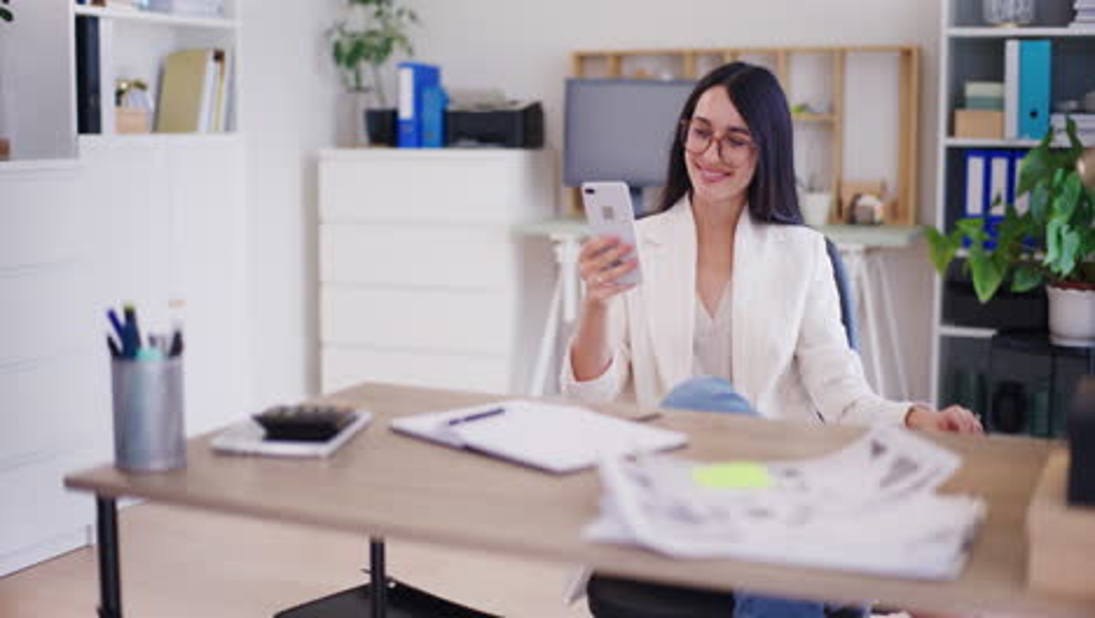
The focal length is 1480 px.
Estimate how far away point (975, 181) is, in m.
4.523
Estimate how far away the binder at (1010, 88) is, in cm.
443.0
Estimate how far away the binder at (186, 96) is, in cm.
450.0
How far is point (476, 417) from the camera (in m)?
1.915
